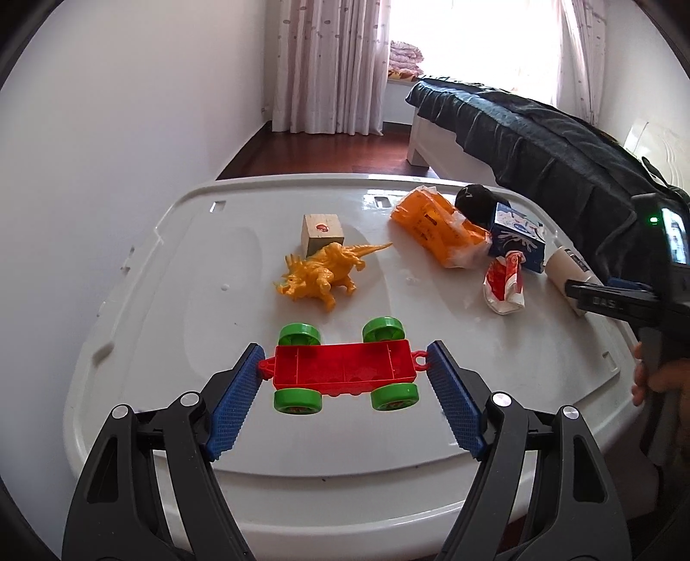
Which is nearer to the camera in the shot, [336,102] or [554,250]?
[554,250]

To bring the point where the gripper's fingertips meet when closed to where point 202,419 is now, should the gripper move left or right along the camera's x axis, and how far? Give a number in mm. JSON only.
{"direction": "left", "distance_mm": 43}

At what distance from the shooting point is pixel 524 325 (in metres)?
0.218

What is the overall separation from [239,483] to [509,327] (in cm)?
25.4

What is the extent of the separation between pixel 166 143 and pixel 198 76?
1.080 feet

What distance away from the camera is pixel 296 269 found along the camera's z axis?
0.218 metres

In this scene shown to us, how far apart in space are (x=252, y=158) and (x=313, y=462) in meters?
1.598

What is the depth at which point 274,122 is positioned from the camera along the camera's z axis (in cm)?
163.6

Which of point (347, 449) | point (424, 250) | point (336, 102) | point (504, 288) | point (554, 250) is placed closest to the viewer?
point (347, 449)

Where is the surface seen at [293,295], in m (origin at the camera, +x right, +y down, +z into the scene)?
(-0.042, 0.011, 0.208)

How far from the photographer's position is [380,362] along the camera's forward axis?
0.107 metres

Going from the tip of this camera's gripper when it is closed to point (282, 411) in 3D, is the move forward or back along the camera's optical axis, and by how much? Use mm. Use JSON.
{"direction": "back", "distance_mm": 35}

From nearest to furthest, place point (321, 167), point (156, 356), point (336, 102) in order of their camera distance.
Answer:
point (156, 356) → point (321, 167) → point (336, 102)

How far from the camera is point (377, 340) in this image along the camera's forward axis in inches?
4.56

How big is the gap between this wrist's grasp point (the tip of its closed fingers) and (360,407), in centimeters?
6.2

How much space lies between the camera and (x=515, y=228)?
25.3 centimetres

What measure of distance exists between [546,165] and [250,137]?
60.35 inches

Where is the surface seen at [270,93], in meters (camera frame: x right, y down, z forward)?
(-0.552, -1.337, 1.497)

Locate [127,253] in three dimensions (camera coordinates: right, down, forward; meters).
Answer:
(-0.519, -0.065, 0.465)

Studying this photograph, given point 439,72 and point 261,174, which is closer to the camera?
point 261,174

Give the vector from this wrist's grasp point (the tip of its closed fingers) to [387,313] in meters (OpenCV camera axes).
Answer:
(0.034, -0.008, 0.093)

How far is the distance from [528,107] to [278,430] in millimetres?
817

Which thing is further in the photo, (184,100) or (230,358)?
(184,100)

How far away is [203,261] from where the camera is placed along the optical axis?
251 millimetres

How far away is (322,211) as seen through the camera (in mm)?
325

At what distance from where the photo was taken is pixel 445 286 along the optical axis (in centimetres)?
25.0

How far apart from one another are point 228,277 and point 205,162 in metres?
0.878
